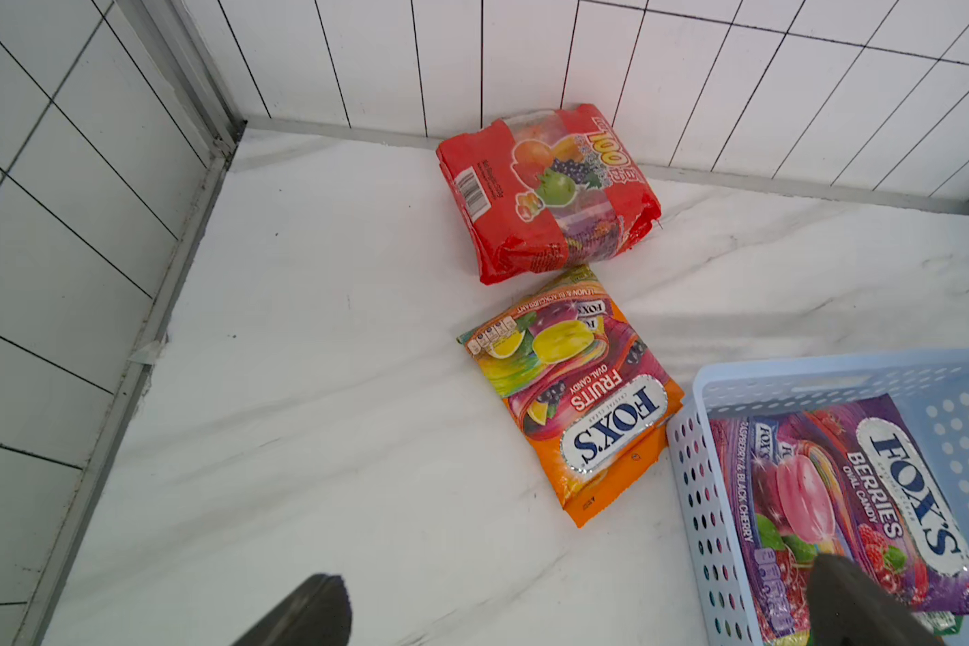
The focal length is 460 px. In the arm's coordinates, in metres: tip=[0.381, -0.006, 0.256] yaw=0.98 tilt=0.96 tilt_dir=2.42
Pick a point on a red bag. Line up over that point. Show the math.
Red bag: at (553, 194)
Where the gripper would land: (484, 586)
Offset right in the picture ≈ 0.037 m
Offset up in the picture ≈ 0.266 m
Picture right, in the arm's axes = (cos(yaw), sin(yaw)) = (cos(0.98), sin(0.98)) = (0.557, 0.830)
Picture up, in the arm's axes = (-sin(yaw), cos(yaw)) = (-0.830, 0.557)
Move = offset right * picture right + offset up * picture up = 0.037 * (0.557, 0.830) + 0.266 * (-0.830, 0.557) = (-0.200, 0.179) m
New position = tip + move = (0.381, -0.006) + (-0.200, 0.179) = (0.181, 0.173) m
Distance to move = sqrt((-0.200)^2 + 0.179^2) = 0.268 m
Lined up to begin with (within 0.02 m)? 0.268 >= 0.02, so no
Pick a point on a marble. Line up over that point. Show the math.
Marble: at (321, 447)
Where the gripper would land: (484, 586)
Offset right in the picture ≈ -0.119 m
Offset up in the picture ≈ 0.081 m
Picture right, in the arm's axes = (cos(yaw), sin(yaw)) = (cos(0.98), sin(0.98)) = (0.557, 0.830)
Picture up, in the arm's axes = (-sin(yaw), cos(yaw)) = (-0.830, 0.557)
Move = offset right * picture right + offset up * picture up = -0.119 * (0.557, 0.830) + 0.081 * (-0.830, 0.557) = (-0.134, -0.054) m
New position = tip + move = (0.381, -0.006) + (-0.134, -0.054) = (0.247, -0.060) m
Distance to move = sqrt((-0.134)^2 + (-0.054)^2) = 0.144 m
Lined up to begin with (within 0.02 m)? 0.144 >= 0.02, so no
